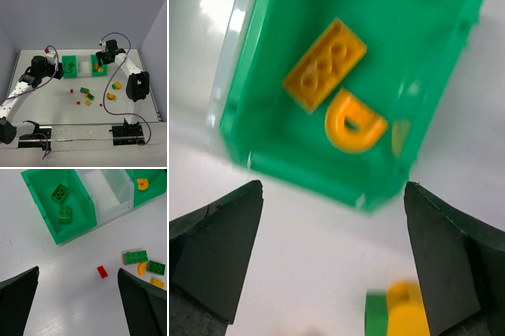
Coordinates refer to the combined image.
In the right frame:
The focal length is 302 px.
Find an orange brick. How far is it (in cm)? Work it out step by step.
Position in the image: (324, 64)
Edge pixels: (294, 99), (353, 33)
Size in pixels = sqrt((353 - 294)**2 + (99 - 33)**2) = 89 px
True size ~ 6.6 cm
Distance = focal length * true size / size in pixels = 302 * 6.6 / 89 = 22.4 cm
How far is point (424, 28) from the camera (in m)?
0.240
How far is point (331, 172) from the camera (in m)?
0.238
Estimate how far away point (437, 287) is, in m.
0.098
